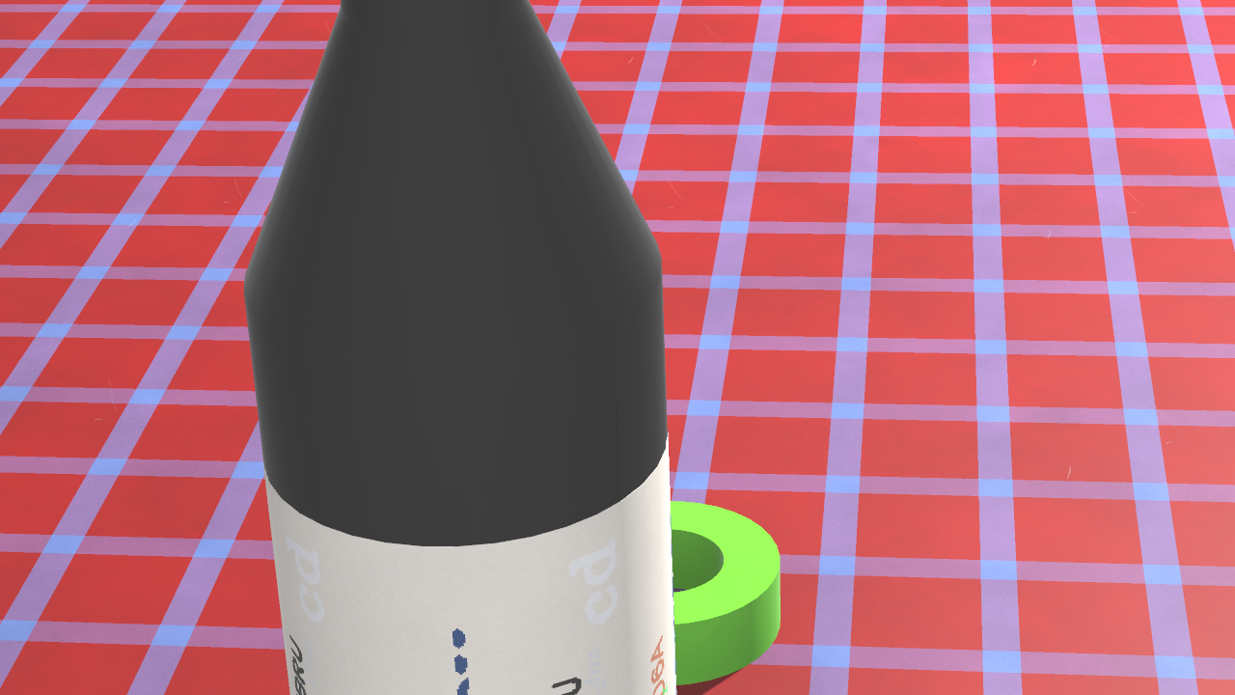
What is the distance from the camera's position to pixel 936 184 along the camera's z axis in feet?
3.116

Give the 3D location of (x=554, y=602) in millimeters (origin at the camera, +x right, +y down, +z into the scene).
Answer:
(-11, 46, 463)

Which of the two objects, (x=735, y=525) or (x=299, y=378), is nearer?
(x=299, y=378)

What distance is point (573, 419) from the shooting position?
0.450 meters

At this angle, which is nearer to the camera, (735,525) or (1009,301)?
(735,525)

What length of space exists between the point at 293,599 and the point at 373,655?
0.071 ft

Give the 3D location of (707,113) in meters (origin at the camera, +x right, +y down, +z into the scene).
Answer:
(0.036, -0.092, 1.019)

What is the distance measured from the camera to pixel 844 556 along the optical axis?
726 millimetres

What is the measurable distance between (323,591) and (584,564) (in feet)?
0.157

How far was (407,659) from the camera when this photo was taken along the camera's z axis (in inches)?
18.35

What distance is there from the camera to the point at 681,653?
66.9cm

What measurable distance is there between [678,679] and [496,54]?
0.275 metres

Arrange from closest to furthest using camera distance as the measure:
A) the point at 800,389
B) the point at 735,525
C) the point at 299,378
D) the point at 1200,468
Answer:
the point at 299,378 → the point at 735,525 → the point at 1200,468 → the point at 800,389

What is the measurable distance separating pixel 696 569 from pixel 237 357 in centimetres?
21.0

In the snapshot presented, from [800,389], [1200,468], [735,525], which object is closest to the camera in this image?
[735,525]

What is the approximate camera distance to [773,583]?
2.237ft

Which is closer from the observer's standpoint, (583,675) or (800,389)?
(583,675)

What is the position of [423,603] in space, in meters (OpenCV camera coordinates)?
(-0.035, 0.046, 0.459)

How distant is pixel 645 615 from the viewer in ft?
1.582

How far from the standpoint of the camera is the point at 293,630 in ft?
1.592

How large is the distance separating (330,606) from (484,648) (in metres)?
0.030

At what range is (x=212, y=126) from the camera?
1.026 metres

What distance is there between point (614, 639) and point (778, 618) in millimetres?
221
